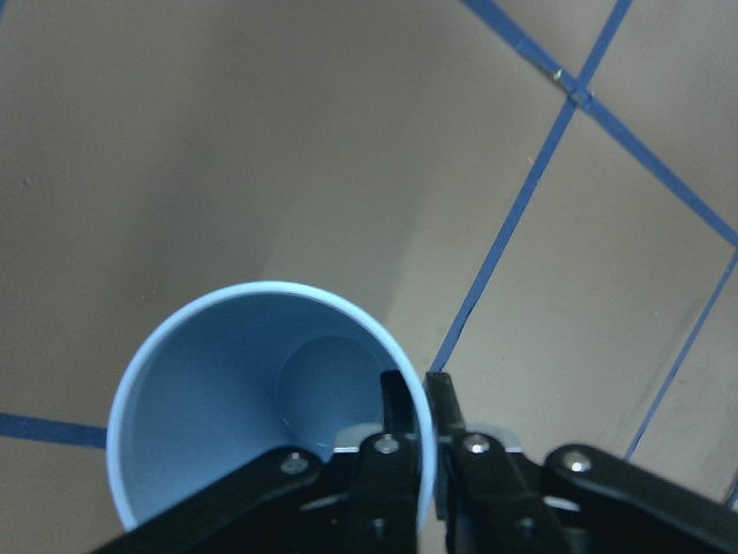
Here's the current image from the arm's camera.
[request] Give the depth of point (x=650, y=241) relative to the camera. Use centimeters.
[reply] Roughly 37.2 cm from the viewpoint.
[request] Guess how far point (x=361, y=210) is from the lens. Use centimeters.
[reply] 25.5 cm, roughly.
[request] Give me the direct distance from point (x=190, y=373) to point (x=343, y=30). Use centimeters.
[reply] 14.9 cm or so.
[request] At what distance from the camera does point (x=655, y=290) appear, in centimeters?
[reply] That's 39.3 cm.
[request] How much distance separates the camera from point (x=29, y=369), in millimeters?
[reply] The camera is 208 mm from point (x=29, y=369).
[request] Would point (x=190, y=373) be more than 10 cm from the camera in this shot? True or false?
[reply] true
